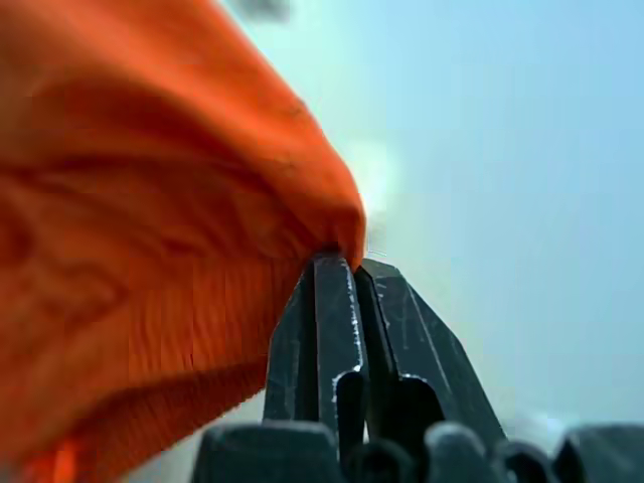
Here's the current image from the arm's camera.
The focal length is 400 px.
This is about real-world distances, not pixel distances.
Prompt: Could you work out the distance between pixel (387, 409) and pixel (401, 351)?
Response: approx. 0.4 inches

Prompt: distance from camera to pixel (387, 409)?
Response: approx. 2.5 inches

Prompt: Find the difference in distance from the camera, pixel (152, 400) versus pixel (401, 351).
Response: approx. 1.7 inches

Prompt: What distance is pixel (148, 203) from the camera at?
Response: approx. 4.1 inches

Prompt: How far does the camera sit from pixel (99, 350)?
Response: approx. 4.3 inches

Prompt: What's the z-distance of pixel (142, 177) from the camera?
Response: approx. 4.0 inches

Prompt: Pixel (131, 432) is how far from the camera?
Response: approx. 4.3 inches

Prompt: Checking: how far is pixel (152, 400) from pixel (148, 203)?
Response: approx. 2.1 inches

